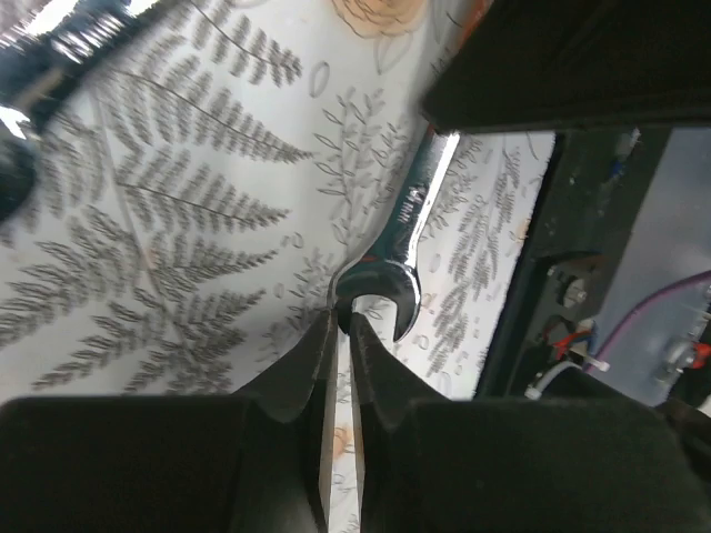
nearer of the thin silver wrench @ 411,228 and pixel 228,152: Pixel 228,152
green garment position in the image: No green garment in this image
